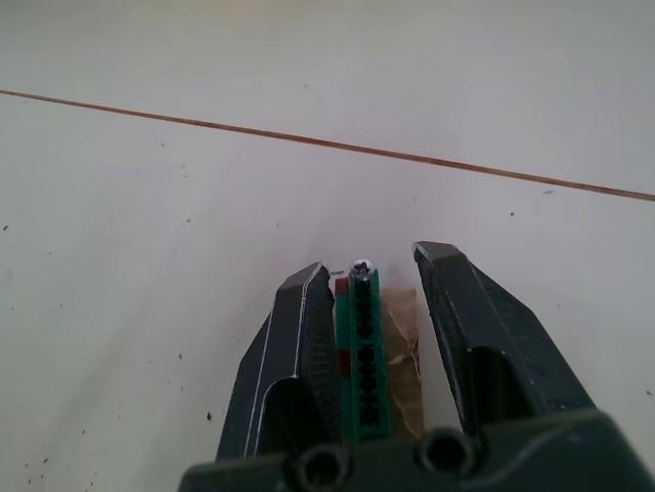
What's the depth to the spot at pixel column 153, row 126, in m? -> 0.19 m.
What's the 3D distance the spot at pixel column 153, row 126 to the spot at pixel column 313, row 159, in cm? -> My estimate is 9 cm.
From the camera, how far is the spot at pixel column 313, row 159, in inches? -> Estimated at 6 in.
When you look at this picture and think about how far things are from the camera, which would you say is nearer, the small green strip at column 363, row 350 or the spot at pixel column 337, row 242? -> I'd say the small green strip at column 363, row 350.
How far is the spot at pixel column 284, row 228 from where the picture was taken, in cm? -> Depth: 14 cm.
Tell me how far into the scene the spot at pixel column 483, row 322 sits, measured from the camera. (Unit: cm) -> Close to 7 cm.
